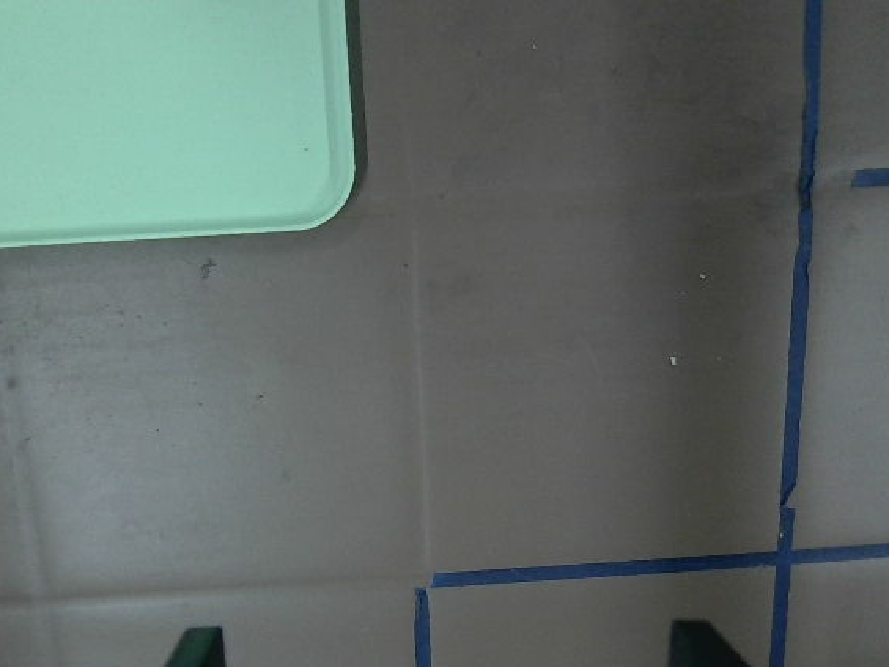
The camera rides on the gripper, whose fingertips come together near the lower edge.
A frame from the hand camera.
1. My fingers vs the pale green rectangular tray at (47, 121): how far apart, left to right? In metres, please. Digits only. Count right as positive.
-0.205
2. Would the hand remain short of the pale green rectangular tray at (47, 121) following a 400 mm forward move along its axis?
no
